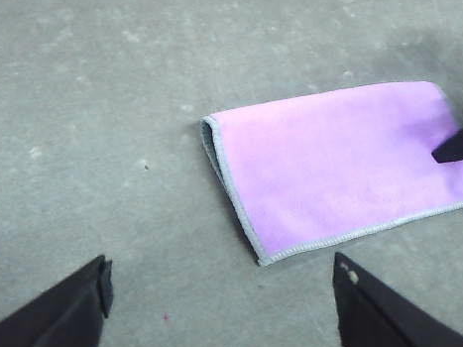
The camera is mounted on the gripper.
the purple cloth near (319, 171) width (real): 13.1 centimetres.
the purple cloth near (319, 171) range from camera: 37.1 centimetres.
